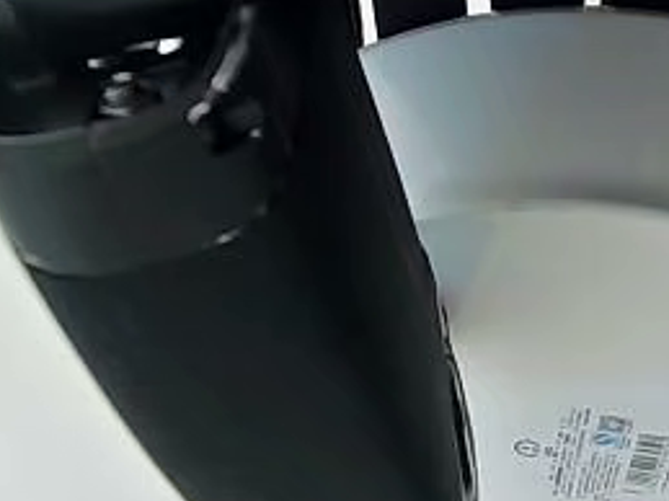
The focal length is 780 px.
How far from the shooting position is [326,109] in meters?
0.064

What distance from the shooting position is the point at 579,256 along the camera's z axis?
0.317 ft

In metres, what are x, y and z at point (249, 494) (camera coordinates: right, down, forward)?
(-0.008, 0.024, 0.082)

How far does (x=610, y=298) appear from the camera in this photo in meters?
0.101

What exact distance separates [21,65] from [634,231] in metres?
0.069

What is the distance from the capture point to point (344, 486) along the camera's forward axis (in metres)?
0.080

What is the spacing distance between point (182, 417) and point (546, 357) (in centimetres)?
5.5

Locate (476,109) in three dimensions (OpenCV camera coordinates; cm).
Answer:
(1.8, -1.8, 9.7)

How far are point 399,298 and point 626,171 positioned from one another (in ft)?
0.121

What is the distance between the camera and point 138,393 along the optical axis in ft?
0.253

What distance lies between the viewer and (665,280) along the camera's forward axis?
9.7cm

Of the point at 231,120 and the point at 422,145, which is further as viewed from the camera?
the point at 422,145

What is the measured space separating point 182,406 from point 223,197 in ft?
0.080

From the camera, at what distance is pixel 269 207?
6.2cm

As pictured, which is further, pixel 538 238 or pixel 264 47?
pixel 538 238

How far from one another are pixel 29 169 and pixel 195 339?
20mm

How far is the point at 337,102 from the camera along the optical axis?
0.065m

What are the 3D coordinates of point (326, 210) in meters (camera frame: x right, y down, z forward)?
(-0.001, -0.003, 0.065)

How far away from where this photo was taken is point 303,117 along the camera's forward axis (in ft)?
0.201
